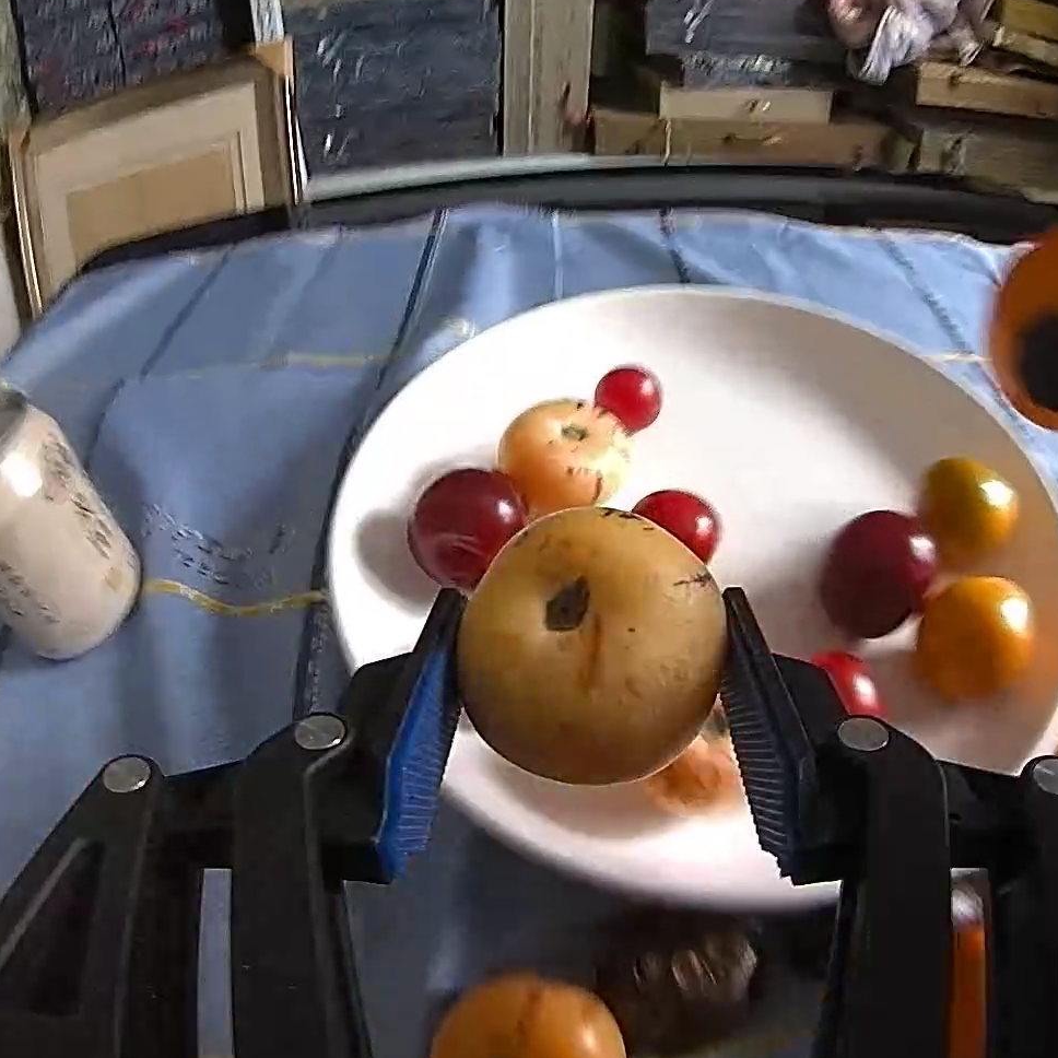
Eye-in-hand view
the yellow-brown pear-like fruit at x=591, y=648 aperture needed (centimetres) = 4.1
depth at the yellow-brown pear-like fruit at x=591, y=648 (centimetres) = 9.1
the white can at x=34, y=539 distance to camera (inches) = 6.4
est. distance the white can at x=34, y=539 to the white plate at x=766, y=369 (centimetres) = 30.2
